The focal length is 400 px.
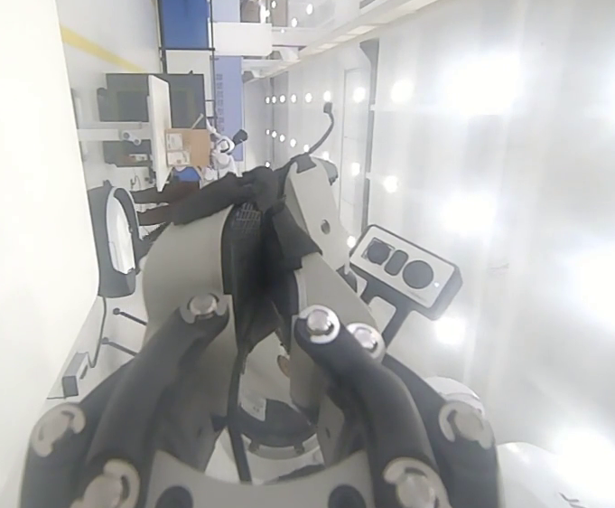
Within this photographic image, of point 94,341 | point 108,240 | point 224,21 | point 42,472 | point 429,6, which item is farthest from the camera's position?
point 224,21

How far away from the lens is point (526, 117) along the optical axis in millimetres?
4253

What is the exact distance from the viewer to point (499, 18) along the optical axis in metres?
4.45

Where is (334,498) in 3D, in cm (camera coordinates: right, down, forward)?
(0.4, 3.8, 6.7)

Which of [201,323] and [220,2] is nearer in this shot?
[201,323]

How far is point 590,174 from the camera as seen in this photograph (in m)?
3.78

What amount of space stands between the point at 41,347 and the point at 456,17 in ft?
19.29

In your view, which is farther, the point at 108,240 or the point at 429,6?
the point at 429,6

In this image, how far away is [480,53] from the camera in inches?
183.97

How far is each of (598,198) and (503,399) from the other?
7.789 ft

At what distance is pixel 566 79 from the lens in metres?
3.87

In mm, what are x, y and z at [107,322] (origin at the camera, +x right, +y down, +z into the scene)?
(-1582, 516, 3060)

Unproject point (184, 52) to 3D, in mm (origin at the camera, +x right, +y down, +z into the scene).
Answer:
(-1957, -3185, 5912)

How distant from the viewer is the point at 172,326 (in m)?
0.09

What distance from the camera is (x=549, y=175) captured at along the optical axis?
409.2cm

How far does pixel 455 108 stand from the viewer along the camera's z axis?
505.0 centimetres

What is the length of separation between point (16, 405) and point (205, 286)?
0.43m

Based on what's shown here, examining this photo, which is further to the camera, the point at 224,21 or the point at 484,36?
the point at 224,21

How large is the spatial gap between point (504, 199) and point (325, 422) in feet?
16.40

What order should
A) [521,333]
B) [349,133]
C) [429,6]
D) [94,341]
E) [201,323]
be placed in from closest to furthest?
1. [201,323]
2. [94,341]
3. [521,333]
4. [429,6]
5. [349,133]

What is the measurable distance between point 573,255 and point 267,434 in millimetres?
4496

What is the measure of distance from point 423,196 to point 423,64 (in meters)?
1.81

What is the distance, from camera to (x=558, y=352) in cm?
421.6
